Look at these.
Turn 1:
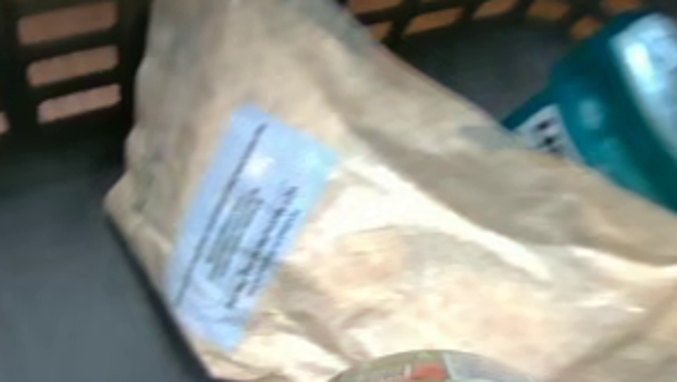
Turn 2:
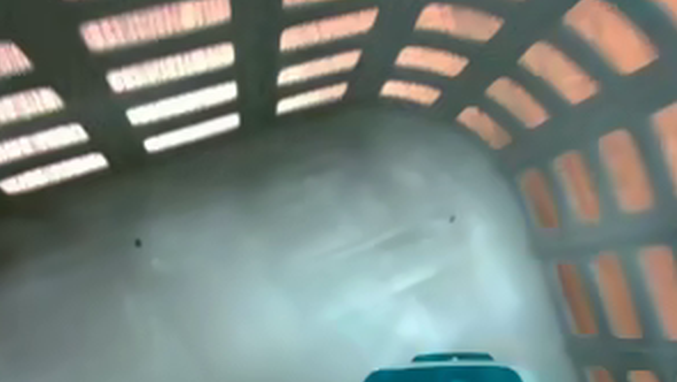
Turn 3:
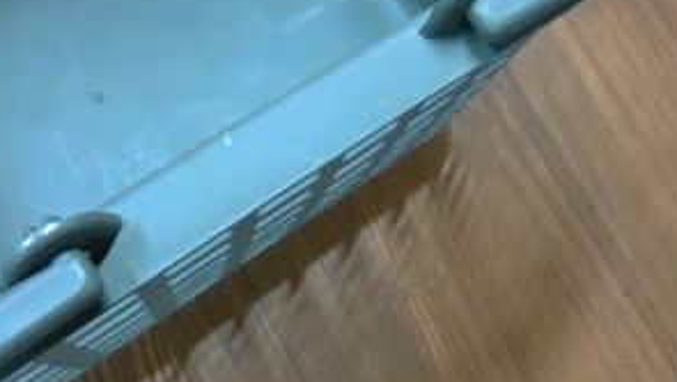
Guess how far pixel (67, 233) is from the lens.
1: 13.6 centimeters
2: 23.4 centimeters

1: 13.6 centimeters

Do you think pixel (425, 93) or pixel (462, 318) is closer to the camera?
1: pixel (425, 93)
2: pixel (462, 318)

1: pixel (425, 93)

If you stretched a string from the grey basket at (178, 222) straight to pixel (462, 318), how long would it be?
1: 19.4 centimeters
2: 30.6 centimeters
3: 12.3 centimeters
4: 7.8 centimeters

2: 30.6 centimeters

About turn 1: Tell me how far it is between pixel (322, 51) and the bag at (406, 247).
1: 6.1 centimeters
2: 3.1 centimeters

1: 6.1 centimeters

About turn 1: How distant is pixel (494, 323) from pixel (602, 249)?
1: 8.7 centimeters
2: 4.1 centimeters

2: 4.1 centimeters

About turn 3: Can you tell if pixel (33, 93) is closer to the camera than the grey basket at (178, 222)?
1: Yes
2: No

2: No

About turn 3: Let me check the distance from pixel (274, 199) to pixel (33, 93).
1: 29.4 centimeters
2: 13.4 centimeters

1: 29.4 centimeters

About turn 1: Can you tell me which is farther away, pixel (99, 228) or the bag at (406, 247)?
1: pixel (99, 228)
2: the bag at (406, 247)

1: pixel (99, 228)

